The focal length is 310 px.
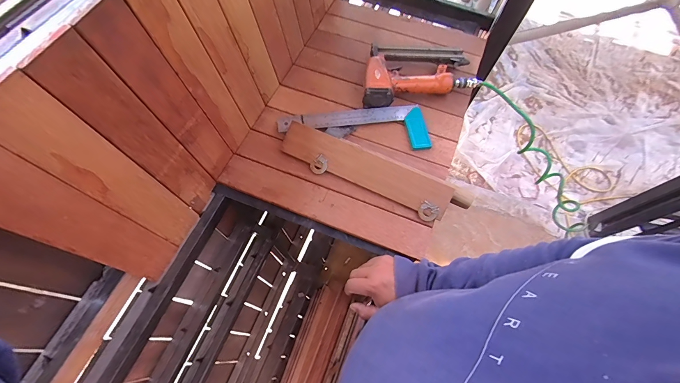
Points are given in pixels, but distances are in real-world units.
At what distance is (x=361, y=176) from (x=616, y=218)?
4.379 feet

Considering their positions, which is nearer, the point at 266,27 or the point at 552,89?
the point at 266,27

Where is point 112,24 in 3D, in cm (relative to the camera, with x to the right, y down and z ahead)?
(-26.0, -19.1, 35.5)

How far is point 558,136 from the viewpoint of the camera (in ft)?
5.818

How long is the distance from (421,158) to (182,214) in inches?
18.01

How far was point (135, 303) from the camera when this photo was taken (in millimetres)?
512

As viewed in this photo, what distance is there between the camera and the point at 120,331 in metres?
0.490

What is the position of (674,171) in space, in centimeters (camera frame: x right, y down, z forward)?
(188.8, -11.2, 175.2)

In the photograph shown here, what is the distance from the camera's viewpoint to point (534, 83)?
1.951 metres

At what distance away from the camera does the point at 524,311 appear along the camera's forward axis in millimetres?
228

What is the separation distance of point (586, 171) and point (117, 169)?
2.059 meters

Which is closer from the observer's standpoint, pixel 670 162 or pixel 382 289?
pixel 382 289

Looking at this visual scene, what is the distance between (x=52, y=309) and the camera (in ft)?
1.459

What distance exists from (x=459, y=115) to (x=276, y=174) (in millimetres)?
412

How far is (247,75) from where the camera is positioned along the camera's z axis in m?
0.596

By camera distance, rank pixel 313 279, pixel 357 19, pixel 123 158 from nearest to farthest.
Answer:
pixel 123 158
pixel 357 19
pixel 313 279

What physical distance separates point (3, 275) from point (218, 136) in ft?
1.104

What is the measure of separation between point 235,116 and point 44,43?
0.303m

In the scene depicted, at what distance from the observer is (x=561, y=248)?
40.7 centimetres

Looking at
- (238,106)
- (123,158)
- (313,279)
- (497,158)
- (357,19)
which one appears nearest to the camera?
(123,158)

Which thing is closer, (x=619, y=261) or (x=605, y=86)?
(x=619, y=261)

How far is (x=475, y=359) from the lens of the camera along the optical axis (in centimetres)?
22.4

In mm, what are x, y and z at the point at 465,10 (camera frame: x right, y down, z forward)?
(330, -479, 820)
